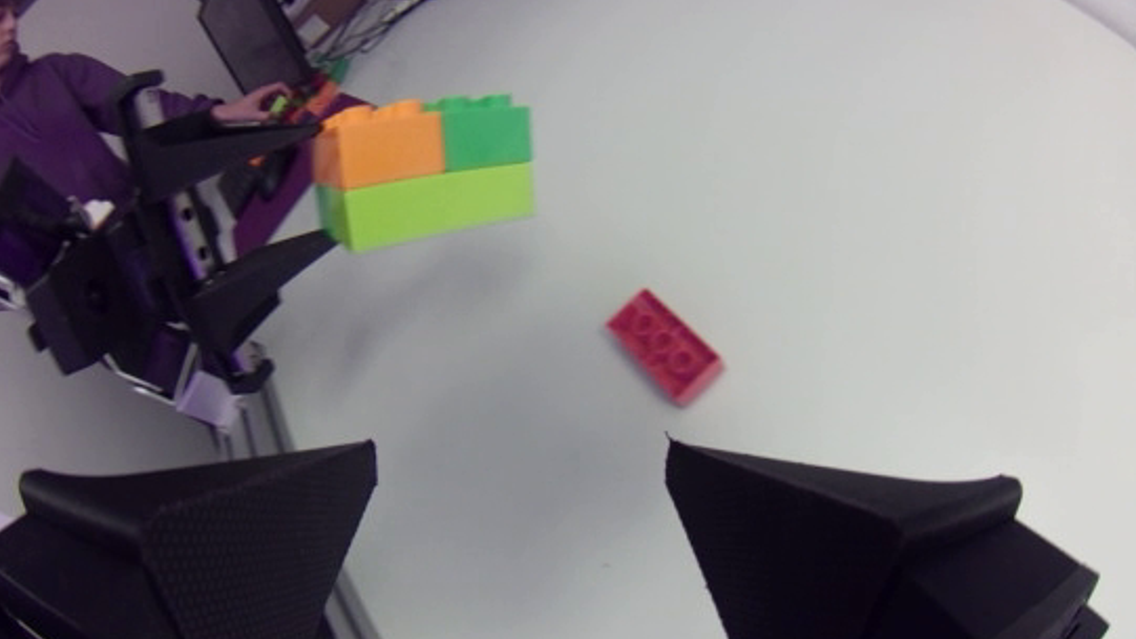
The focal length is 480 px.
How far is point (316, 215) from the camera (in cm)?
59.2
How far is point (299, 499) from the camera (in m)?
0.075
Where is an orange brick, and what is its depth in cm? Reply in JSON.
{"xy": [381, 146], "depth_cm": 12.1}
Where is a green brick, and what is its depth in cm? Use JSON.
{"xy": [488, 137], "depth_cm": 13.7}
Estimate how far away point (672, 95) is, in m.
0.344
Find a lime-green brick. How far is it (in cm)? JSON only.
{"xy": [400, 211], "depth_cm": 13.0}
